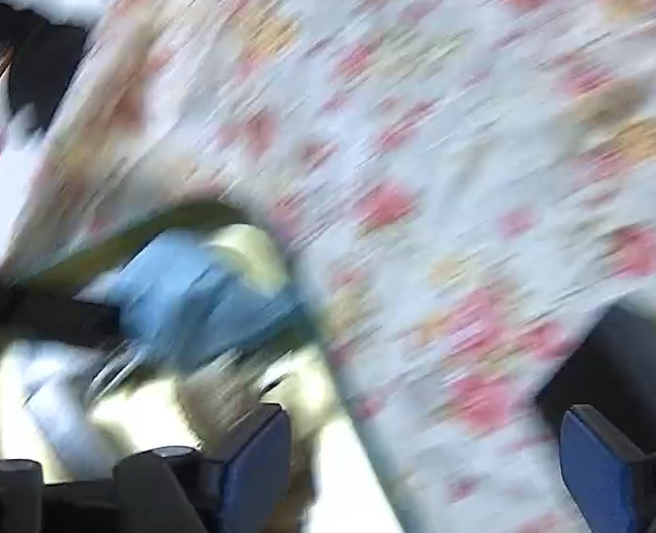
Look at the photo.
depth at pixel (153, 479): 88 mm.
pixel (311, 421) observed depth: 338 mm.
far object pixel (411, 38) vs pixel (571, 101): Pixel (411, 38).
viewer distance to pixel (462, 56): 347 mm.
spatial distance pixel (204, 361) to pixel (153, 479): 258 mm.
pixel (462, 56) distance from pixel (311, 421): 192 mm.
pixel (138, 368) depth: 374 mm.
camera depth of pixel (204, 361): 344 mm.
